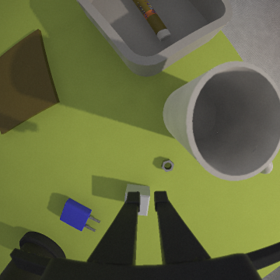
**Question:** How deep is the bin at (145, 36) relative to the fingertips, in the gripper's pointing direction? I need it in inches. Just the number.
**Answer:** 3.3

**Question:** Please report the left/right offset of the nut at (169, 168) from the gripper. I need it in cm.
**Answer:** 2.7 to the right

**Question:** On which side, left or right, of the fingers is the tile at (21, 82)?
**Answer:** left

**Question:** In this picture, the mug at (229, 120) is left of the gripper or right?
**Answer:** right

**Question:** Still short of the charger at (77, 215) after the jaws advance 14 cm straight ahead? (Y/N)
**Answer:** N.

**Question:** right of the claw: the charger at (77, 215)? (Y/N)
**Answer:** N.

